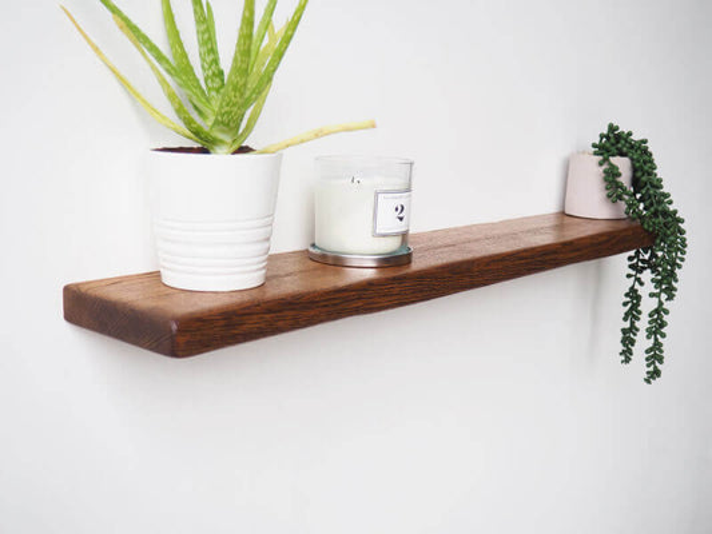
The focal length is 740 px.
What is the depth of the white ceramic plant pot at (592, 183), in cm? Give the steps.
Edge pixels: (565, 184), (632, 184)
Physical span ≈ 8.9 cm
Span in pixels = 632 - 565 = 67 px
Depth = focal length · physical span / span in pixels = 740 · 8.9 / 67 = 98.3 cm
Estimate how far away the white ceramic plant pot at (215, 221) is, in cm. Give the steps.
Edge pixels: (213, 154), (213, 292)
Physical span ≈ 9.7 cm
Span in pixels = 292 - 154 = 138 px
Depth = focal length · physical span / span in pixels = 740 · 9.7 / 138 = 52.0 cm
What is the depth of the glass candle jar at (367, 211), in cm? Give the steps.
Edge pixels: (360, 156), (360, 268)
Physical span ≈ 9.8 cm
Span in pixels = 268 - 156 = 112 px
Depth = focal length · physical span / span in pixels = 740 · 9.8 / 112 = 64.8 cm
